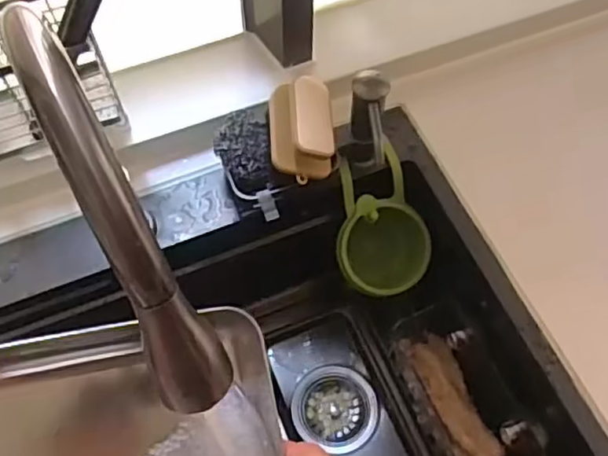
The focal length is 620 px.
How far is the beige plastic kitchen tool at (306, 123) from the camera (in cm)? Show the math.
Opposite edges: (297, 78), (305, 184)
Physical span parallel to the image plane ≈ 10.5 cm
Span in the image = √((305 - 297)² + (184 - 78)²) = 106 px
Depth = focal length · physical span / span in the image = 620 · 10.5 / 106 = 61.4 cm
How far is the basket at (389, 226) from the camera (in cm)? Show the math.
Opposite edges: (343, 158), (399, 294)
Physical span parallel to the image plane ≈ 16.9 cm
Span in the image = √((399 - 343)² + (294 - 158)²) = 147 px
Depth = focal length · physical span / span in the image = 620 · 16.9 / 147 = 71.3 cm
